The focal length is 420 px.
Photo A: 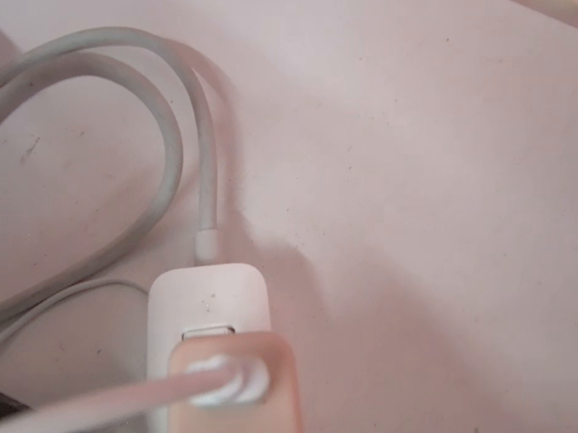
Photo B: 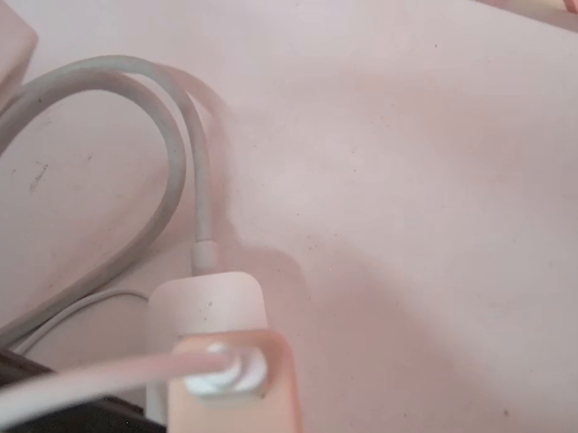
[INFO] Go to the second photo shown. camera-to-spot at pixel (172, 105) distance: 22.2 cm
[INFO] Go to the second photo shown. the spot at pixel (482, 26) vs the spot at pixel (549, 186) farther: the spot at pixel (482, 26)
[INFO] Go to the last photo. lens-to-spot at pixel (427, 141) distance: 19.6 cm
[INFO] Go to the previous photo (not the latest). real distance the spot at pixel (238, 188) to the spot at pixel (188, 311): 6.5 cm
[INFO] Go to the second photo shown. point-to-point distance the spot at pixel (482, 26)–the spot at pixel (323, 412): 19.6 cm
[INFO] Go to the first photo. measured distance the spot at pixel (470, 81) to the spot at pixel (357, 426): 15.0 cm
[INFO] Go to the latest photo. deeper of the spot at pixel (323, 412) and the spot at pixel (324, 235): the spot at pixel (324, 235)
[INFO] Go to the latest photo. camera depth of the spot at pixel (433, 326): 15.2 cm
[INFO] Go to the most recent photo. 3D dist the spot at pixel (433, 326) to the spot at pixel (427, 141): 8.1 cm
